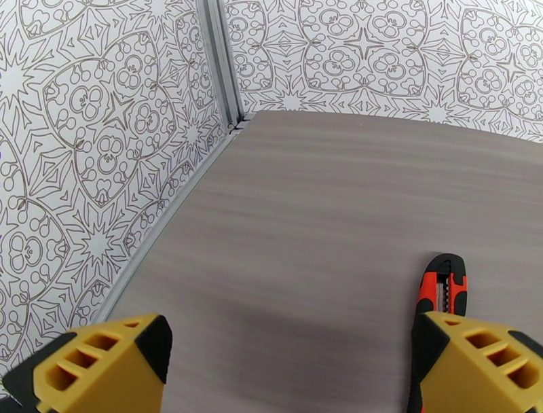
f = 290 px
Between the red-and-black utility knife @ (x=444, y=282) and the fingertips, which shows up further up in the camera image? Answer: the red-and-black utility knife @ (x=444, y=282)
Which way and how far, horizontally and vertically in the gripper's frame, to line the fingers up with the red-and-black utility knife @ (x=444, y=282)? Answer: 12.1 cm right / 6.0 cm down
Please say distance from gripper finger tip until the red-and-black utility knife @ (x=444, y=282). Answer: roughly 15.5 cm
